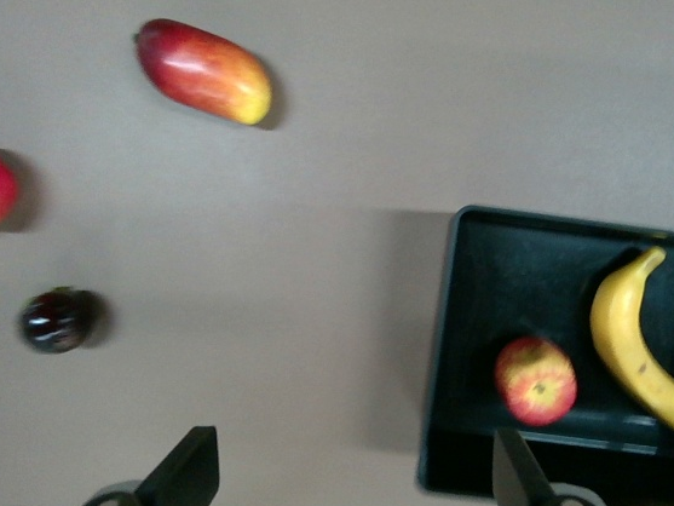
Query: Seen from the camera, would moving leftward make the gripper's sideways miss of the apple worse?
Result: yes
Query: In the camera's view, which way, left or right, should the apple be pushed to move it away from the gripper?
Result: right
